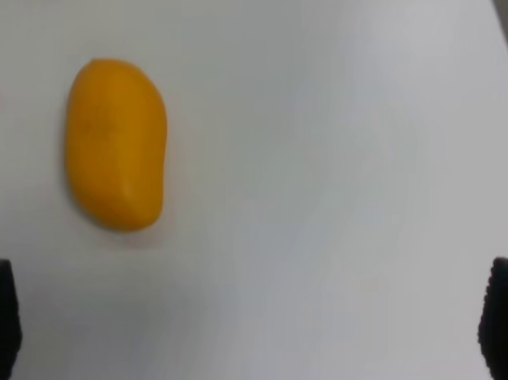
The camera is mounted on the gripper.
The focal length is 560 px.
the mango located at (116, 116) lateral displacement:
left 8.1 cm
viewer distance to the mango located at (116, 116):
35.3 cm
